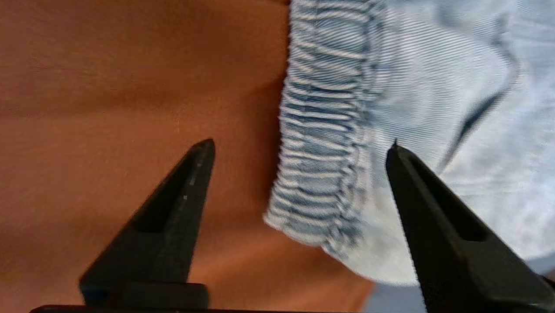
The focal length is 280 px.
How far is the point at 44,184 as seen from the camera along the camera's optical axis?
4.85 inches

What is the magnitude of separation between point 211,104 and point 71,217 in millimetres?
84

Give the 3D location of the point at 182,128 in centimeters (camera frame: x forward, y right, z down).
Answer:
(14.5, -4.8, -1.4)

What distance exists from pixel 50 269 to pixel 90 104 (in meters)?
0.08

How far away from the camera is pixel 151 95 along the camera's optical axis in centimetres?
13.3

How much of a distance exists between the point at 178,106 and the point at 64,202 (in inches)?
2.65

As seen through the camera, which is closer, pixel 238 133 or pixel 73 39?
pixel 73 39

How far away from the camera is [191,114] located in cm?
14.5

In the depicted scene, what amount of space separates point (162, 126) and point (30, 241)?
0.08 metres

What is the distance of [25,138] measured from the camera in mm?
116

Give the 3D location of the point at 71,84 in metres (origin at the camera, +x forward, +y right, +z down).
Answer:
(0.117, -0.085, -0.030)

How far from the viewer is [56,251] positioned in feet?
0.43

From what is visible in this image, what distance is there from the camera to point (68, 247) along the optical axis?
0.13m

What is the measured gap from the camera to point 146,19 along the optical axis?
4.78 inches

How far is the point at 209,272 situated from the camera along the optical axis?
0.17 meters

